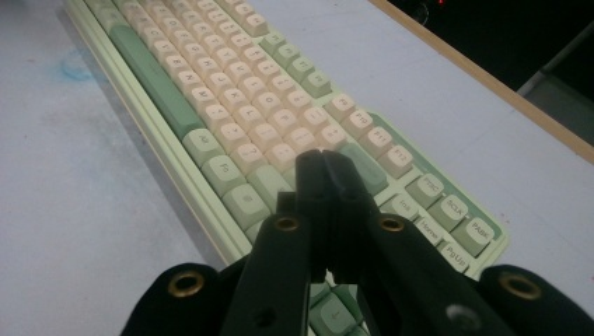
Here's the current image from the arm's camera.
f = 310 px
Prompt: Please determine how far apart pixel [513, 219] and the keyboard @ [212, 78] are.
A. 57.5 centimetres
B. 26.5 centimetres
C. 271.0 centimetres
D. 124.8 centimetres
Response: B

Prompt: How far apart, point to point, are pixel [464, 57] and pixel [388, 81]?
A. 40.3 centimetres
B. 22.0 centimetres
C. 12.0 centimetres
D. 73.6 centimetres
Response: B

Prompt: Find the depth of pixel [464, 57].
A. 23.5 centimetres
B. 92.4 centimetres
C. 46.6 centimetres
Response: C

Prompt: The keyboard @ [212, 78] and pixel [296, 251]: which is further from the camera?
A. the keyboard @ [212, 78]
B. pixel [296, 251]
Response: A

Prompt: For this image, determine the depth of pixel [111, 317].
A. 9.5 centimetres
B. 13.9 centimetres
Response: B

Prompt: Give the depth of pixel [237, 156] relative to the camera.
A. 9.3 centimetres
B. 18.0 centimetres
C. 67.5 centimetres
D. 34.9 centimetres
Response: B

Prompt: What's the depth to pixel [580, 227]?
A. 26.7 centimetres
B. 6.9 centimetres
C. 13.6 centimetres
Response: A

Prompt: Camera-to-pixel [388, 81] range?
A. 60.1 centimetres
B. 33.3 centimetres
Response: B

